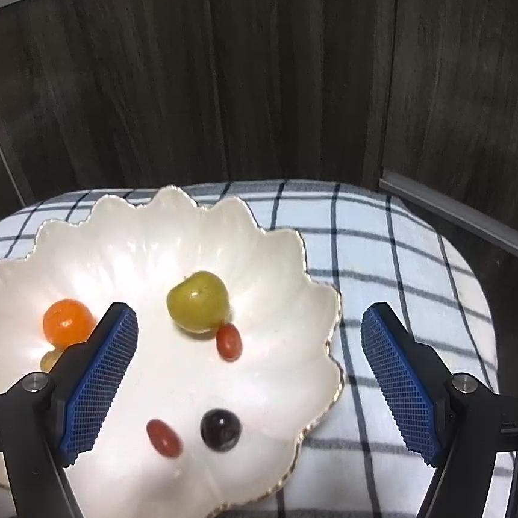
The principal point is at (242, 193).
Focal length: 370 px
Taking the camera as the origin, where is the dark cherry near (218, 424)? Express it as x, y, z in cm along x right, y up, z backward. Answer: [-1.9, -13.6, -20.1]
